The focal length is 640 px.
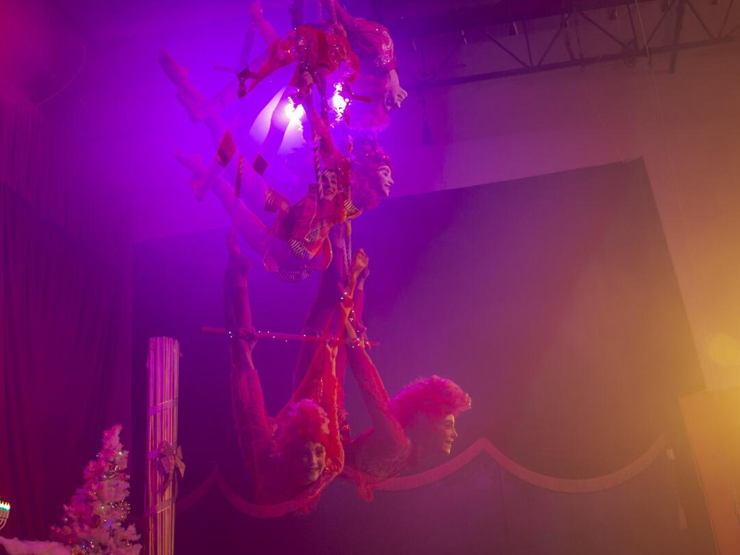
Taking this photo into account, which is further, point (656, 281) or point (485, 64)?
point (485, 64)

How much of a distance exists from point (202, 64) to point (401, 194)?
2146 millimetres

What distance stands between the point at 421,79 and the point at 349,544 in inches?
164

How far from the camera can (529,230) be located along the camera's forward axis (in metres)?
5.64

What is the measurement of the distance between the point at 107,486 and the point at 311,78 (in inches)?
111

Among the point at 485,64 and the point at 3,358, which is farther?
the point at 485,64

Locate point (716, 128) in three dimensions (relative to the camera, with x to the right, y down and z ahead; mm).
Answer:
(3187, -1365, 5869)

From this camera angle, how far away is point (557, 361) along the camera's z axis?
207 inches

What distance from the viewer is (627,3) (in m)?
5.52

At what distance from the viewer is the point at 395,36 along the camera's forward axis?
5.79m

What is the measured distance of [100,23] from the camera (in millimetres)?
5139

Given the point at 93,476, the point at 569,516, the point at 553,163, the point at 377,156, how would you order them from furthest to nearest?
the point at 553,163, the point at 569,516, the point at 93,476, the point at 377,156

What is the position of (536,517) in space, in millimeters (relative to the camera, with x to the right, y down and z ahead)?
(1271, 1837, 4884)

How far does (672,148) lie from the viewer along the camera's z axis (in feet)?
19.5

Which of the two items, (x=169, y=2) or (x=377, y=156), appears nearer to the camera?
(x=377, y=156)

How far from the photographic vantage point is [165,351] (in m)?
3.98

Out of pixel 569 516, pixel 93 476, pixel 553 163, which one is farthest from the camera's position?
pixel 553 163

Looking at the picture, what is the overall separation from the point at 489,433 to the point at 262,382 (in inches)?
79.4

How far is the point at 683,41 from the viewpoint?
6099 mm

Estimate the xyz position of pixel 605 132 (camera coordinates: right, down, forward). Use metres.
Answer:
(2.23, -1.37, 6.03)

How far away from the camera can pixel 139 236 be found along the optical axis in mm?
6568

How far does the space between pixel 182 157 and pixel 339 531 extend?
3.32 metres

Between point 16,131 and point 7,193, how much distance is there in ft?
1.59
